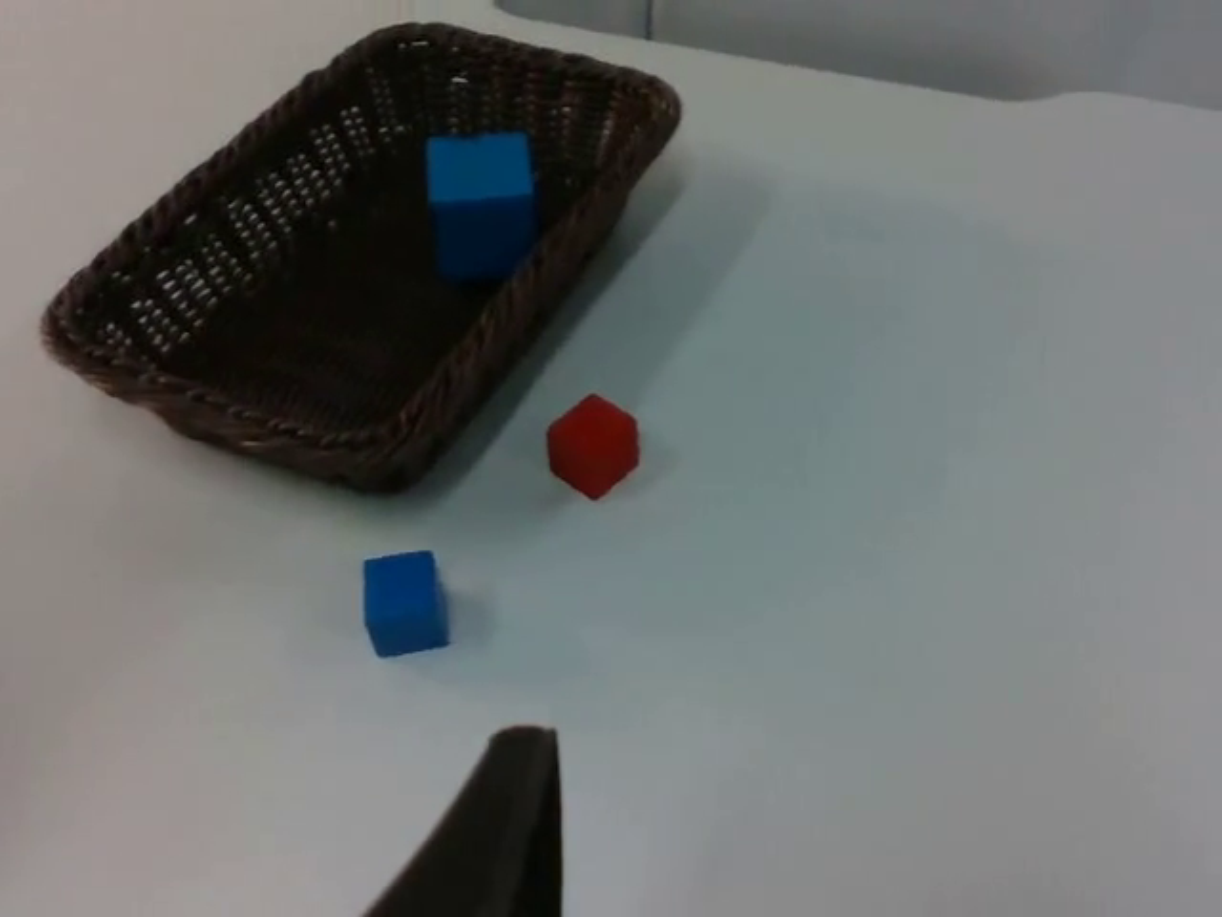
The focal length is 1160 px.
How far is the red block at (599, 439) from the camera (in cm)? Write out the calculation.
Actual size ≈ 4.1 cm
Endpoints: (561, 478), (626, 413)
Size in the image = √((626 − 561)² + (478 − 413)²) = 92 px
Distance = focal length × actual size / size in the image = 1160 × 4.1 / 92 = 51.7 cm
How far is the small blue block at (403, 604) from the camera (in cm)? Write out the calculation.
Actual size ≈ 3.9 cm
Endpoints: (395, 554), (412, 652)
Size in the image = √((412 − 395)² + (652 − 554)²) = 99 px
Distance = focal length × actual size / size in the image = 1160 × 3.9 / 99 = 45.7 cm
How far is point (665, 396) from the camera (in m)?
0.554
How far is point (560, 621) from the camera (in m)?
0.472
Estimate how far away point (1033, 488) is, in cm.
50.7
